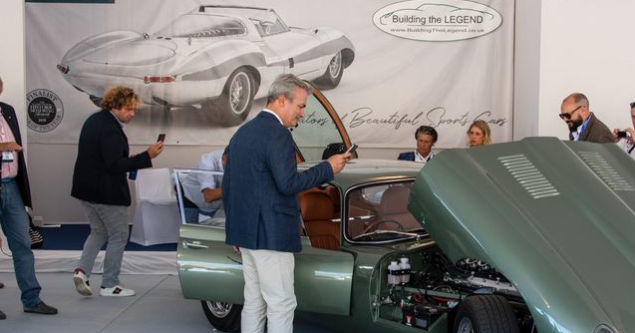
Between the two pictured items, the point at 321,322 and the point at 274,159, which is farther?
the point at 321,322

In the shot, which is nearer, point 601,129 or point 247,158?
point 247,158

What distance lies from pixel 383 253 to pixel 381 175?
0.59 m

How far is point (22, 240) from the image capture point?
5.88m

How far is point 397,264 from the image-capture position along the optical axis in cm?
451

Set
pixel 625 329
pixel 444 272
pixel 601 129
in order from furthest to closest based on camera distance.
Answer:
1. pixel 601 129
2. pixel 444 272
3. pixel 625 329

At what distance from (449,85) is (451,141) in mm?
696

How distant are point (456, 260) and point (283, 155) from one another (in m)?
1.00

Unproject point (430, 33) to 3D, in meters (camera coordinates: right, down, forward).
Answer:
(1.40, -1.65, 10.18)

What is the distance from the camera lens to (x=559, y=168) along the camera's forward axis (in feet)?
13.9

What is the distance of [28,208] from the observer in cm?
623

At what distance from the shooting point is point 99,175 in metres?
6.20

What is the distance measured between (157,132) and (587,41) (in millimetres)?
5346

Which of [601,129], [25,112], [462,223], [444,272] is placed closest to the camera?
[462,223]

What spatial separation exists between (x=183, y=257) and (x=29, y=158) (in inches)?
245

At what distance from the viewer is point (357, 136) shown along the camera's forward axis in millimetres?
10343

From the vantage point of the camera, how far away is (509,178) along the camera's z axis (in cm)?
412

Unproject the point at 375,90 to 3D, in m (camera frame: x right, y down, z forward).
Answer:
(0.73, -0.96, 10.31)

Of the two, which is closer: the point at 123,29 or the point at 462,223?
the point at 462,223

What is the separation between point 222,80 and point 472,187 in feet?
21.9

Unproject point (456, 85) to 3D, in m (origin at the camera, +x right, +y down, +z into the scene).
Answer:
(1.73, -1.01, 10.18)

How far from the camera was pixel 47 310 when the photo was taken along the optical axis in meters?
6.01

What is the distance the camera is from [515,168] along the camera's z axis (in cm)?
420
